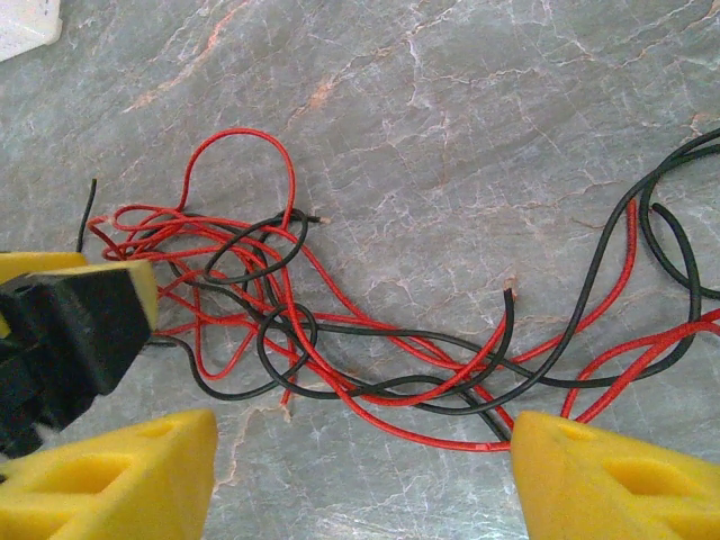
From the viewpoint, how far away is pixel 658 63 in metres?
0.191

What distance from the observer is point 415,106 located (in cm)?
24.0

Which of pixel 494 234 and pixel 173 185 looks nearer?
pixel 494 234

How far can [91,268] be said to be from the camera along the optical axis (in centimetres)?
20.2

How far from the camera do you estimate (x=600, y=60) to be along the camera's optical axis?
0.663 feet

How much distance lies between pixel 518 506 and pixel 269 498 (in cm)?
13.5

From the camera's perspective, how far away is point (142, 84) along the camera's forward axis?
34.5cm

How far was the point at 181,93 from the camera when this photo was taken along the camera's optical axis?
324 mm

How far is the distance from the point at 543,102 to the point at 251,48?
0.199m

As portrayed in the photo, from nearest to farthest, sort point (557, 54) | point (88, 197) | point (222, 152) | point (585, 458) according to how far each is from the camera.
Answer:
point (585, 458) < point (557, 54) < point (222, 152) < point (88, 197)

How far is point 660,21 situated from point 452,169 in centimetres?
10.9

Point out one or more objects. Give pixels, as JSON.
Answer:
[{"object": "snarl", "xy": [241, 270]}]

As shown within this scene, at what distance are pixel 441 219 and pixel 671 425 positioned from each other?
0.131 m

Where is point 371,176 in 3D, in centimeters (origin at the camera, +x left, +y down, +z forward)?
(-0.4, -5.0, 24.6)

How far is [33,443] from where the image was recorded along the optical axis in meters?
0.175

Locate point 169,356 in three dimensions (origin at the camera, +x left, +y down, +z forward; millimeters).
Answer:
(131, 60, 294)

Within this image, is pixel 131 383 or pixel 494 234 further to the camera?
pixel 131 383

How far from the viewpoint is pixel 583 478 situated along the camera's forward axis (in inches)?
2.57
